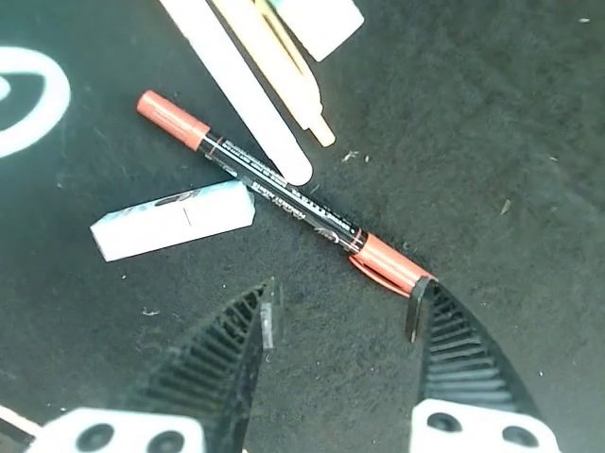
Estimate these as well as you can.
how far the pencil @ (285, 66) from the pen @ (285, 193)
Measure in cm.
5.1
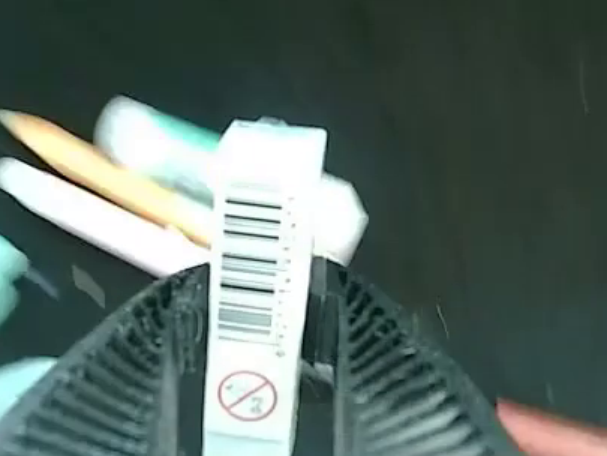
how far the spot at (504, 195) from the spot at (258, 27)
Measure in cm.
11.1
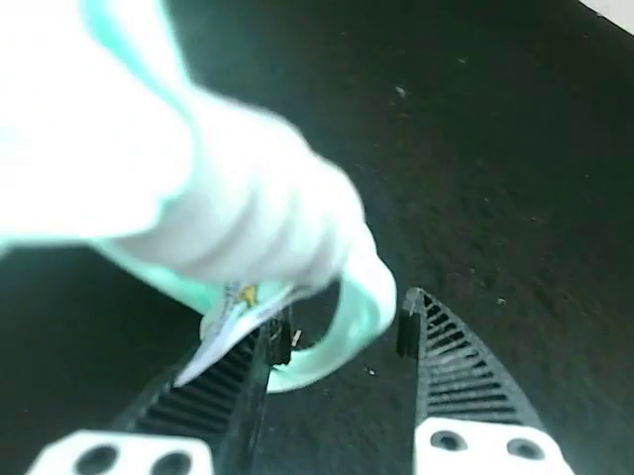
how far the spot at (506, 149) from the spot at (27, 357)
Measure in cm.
27.8
